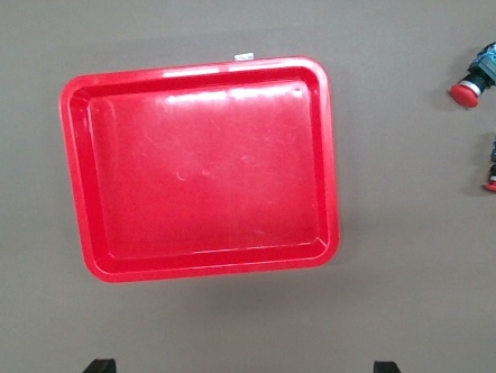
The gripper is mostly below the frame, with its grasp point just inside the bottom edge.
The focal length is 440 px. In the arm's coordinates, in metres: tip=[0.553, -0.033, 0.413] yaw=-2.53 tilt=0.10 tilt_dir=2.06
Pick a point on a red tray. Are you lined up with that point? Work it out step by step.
Red tray: at (198, 67)
Spot straight below the gripper: (270, 192)
Gap right in the picture ~ -0.083 m
Gap up in the picture ~ 0.159 m
Picture right, in the arm's axes = (cos(yaw), sin(yaw)) = (cos(-2.53), sin(-2.53)) = (-0.819, -0.574)
Picture up, in the arm's axes = (-sin(yaw), cos(yaw)) = (0.574, -0.819)
Move = gap right * picture right + gap up * picture up = -0.083 * (-0.819, -0.574) + 0.159 * (0.574, -0.819) = (0.159, -0.083) m
Target = tip + move = (0.553, -0.033) + (0.159, -0.083) = (0.712, -0.116) m
Length of the move = sqrt(0.159**2 + (-0.083)**2) = 0.179 m
Lined up (within 0.02 m)? 0.179 >= 0.02, so no
